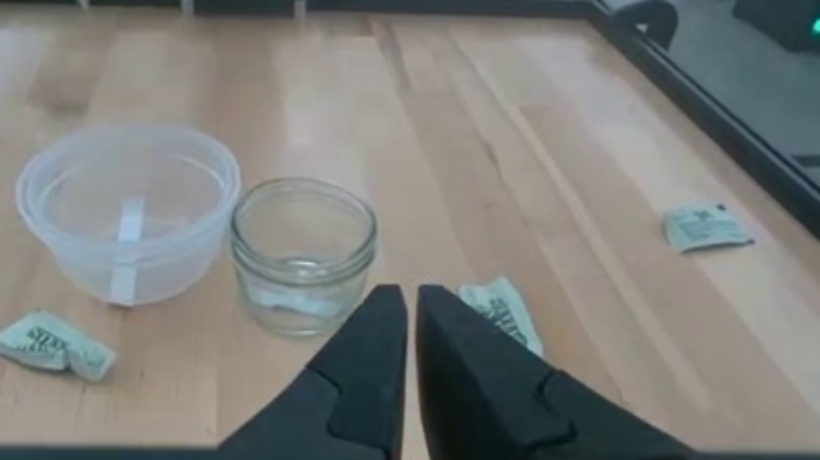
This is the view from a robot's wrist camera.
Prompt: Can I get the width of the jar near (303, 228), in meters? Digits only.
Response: 0.064

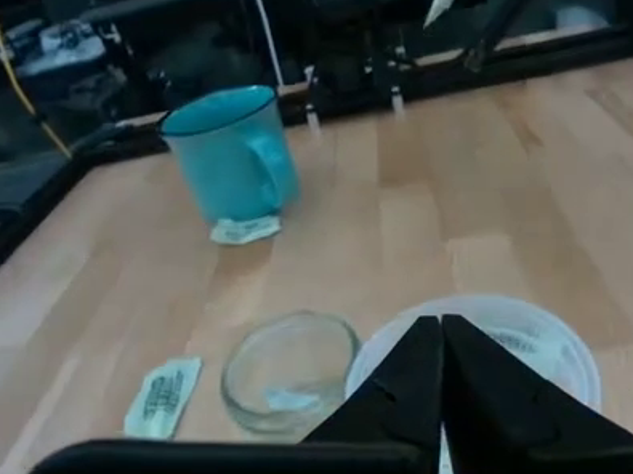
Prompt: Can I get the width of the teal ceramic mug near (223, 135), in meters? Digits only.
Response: 0.095

